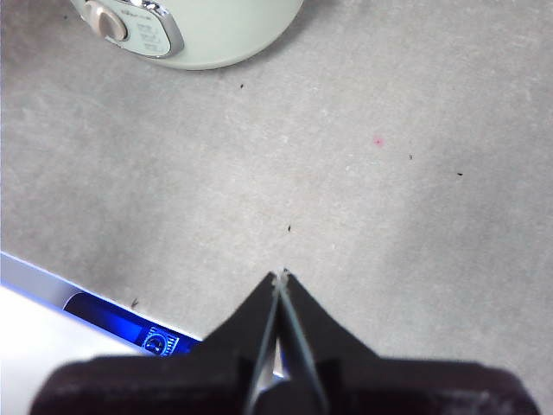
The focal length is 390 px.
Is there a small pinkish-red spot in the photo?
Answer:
Yes, there is a small pinkish-red spot toward the upper right.
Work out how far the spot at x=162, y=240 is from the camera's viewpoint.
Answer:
38.7 centimeters
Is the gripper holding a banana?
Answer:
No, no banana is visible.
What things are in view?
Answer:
A pale green rounded appliance with a knob, a white and silver object with a blue display, and a dark gripper are on or above a speckled grey surface.
